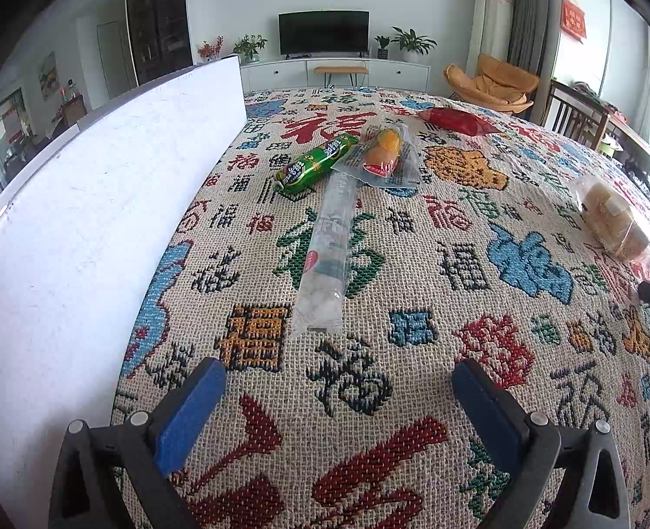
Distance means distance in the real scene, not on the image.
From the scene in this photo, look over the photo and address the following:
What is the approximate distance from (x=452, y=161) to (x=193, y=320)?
269mm

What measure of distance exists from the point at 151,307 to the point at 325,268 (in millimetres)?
108

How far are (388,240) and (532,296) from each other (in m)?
0.102

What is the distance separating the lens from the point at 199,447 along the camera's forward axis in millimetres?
88

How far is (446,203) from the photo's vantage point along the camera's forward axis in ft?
0.633

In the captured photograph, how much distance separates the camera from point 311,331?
0.127m

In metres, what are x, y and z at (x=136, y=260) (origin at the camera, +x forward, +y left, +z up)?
(0.133, 0.114, 0.004)

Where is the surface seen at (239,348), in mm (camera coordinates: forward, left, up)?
(121, 42, -40)

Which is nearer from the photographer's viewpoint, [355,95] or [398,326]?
[398,326]

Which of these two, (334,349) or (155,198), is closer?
(334,349)

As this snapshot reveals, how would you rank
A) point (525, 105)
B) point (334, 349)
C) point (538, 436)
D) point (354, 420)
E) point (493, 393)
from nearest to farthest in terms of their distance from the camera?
point (538, 436) < point (493, 393) < point (354, 420) < point (334, 349) < point (525, 105)

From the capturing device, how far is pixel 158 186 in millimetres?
153

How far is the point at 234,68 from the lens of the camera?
247 mm

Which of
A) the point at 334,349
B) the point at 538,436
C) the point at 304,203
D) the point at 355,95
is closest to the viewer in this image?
the point at 538,436

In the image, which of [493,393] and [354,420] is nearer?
[493,393]

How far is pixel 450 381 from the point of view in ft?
0.347

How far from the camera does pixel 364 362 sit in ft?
0.375

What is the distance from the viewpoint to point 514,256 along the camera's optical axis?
155mm

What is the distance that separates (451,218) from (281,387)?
16.0cm

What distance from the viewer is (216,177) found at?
230 mm

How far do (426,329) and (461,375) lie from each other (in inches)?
1.30

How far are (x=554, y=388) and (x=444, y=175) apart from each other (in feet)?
0.645

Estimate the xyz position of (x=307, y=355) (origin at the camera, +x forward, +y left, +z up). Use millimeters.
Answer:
(118, 8, -42)
